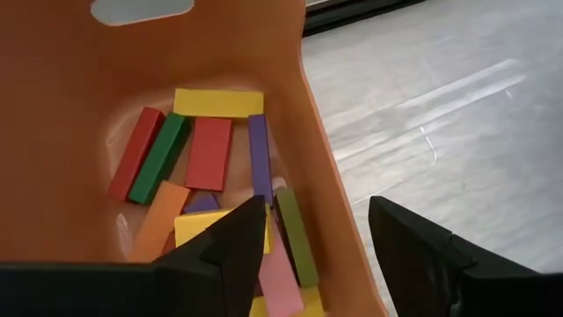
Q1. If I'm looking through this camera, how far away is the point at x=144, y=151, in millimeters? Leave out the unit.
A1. 224

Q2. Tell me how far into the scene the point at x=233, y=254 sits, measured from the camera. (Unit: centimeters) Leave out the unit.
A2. 6.7

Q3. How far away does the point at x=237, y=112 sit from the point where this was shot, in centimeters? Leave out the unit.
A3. 24.1

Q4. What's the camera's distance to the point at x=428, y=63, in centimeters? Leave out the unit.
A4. 29.4

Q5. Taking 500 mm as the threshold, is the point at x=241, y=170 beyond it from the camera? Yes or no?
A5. No.

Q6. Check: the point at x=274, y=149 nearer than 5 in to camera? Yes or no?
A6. No.

